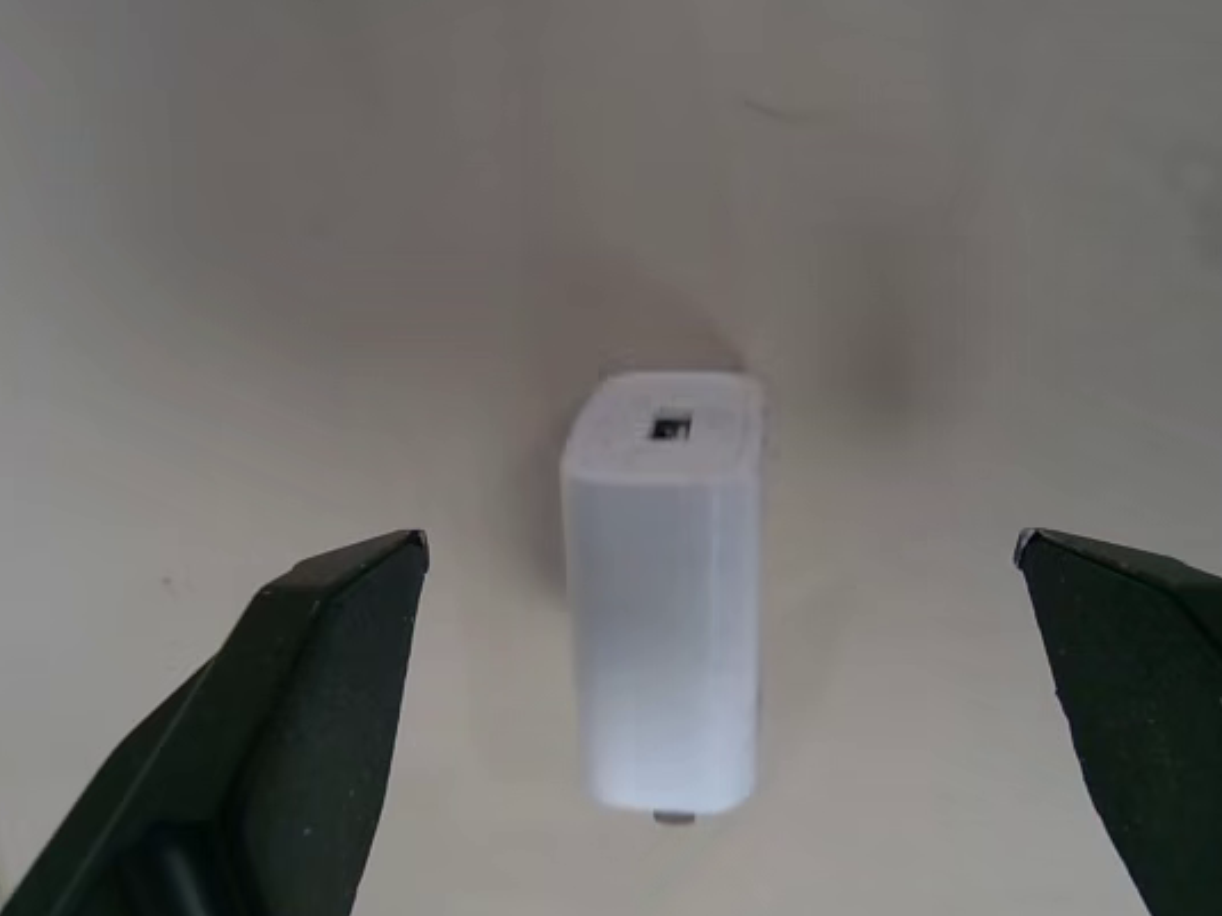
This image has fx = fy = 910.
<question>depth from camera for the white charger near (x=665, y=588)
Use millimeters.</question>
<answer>It's 108mm away.</answer>
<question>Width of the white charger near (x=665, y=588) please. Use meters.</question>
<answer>I'd estimate 0.024m.</answer>
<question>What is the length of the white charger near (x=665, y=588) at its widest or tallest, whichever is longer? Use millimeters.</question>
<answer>61mm end to end.</answer>
